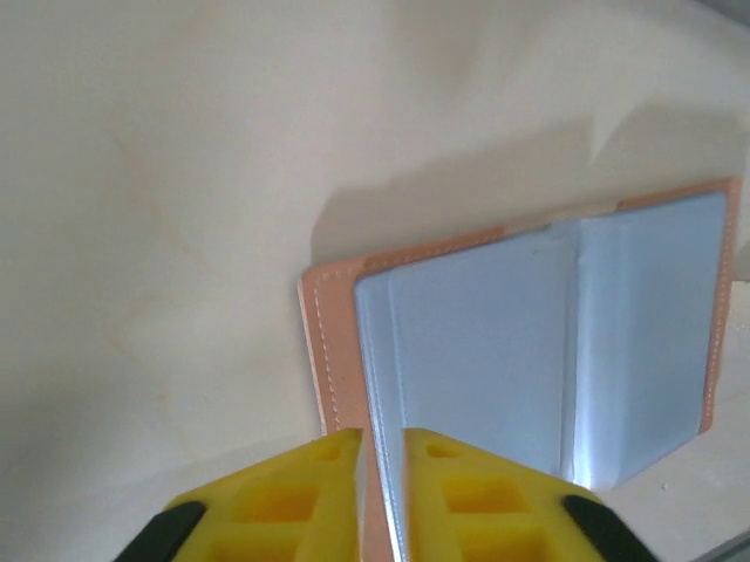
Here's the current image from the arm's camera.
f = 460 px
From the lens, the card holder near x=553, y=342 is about 141 mm away.
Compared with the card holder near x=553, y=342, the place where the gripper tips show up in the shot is lower.
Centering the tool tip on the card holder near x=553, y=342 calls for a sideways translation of 53 mm right.
